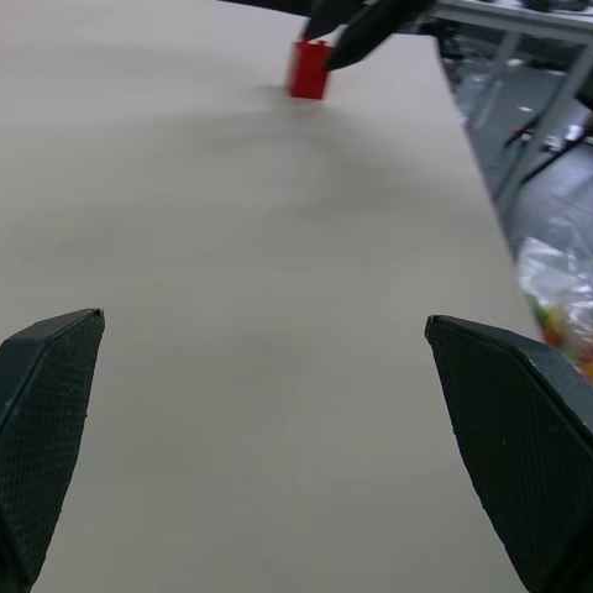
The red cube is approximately 3.2 centimeters in width.
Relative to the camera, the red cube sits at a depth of 42.3 centimeters.
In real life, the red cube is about 4.5 centimeters long.
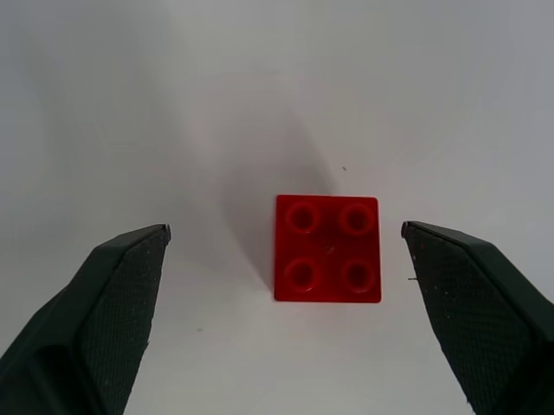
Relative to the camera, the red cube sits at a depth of 10.3 centimeters.
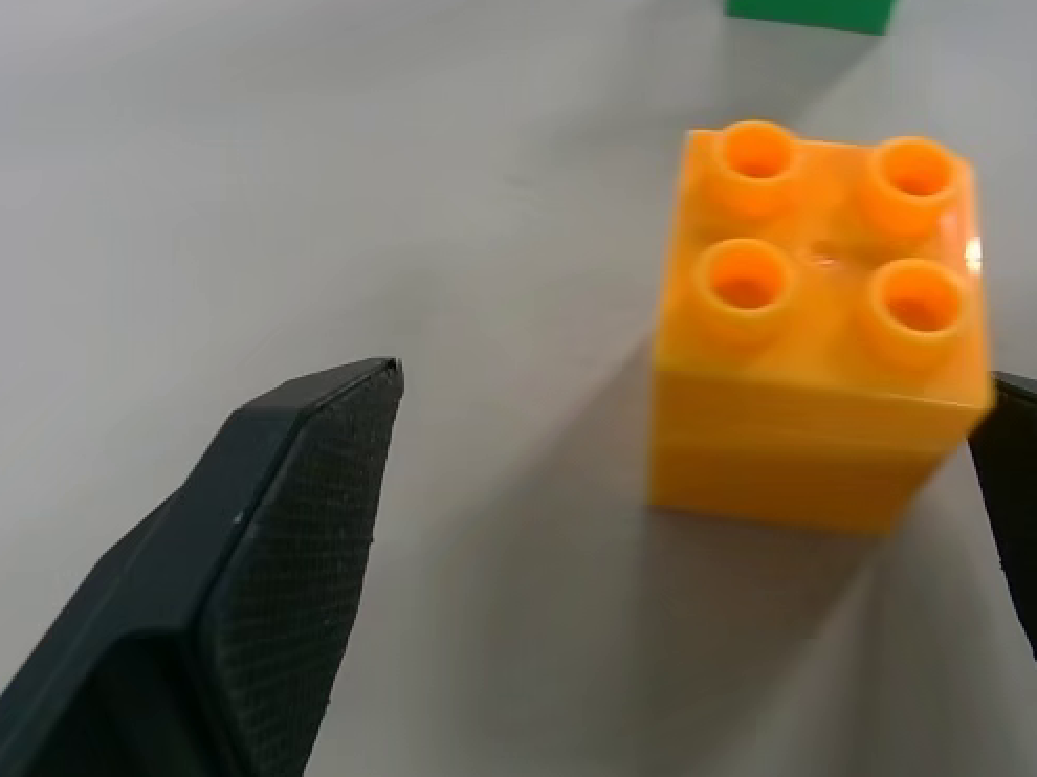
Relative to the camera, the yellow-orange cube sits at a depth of 7.8 centimeters.
